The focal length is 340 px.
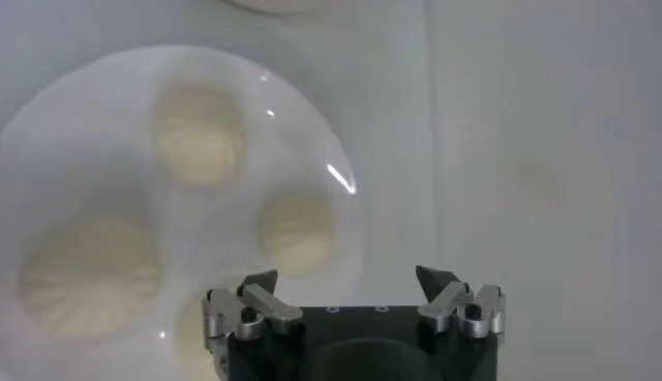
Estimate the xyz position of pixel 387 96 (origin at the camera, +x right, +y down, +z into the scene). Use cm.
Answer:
(7.4, -13.7, 46.6)

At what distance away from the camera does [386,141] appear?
1.504ft

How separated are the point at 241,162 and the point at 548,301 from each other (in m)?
0.40

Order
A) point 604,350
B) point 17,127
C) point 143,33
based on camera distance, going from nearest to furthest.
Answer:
point 17,127 → point 143,33 → point 604,350

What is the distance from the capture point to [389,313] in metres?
0.17

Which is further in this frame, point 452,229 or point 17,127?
point 452,229

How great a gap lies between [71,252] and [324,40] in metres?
0.33

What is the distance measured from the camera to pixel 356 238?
39.4 centimetres

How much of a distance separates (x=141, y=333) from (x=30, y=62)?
0.686ft

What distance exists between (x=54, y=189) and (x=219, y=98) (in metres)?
0.14

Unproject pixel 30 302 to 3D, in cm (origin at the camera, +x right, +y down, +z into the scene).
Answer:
(-19.7, 6.9, 22.0)

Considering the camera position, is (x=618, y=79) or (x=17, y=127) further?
(x=618, y=79)

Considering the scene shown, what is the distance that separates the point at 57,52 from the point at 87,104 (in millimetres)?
46

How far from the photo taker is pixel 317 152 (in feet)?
1.21

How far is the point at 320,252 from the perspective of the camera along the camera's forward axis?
368 mm

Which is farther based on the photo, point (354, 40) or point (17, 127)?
point (354, 40)

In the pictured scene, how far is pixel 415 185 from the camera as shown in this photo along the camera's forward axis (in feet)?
1.61

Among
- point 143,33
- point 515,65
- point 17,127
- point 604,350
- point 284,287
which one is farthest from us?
point 515,65

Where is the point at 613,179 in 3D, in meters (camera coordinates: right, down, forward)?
(0.314, -0.019, 0.378)

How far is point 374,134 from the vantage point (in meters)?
0.45

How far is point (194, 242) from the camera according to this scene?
29.1 cm

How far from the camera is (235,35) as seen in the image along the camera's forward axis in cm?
33.2

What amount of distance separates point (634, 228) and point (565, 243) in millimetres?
68
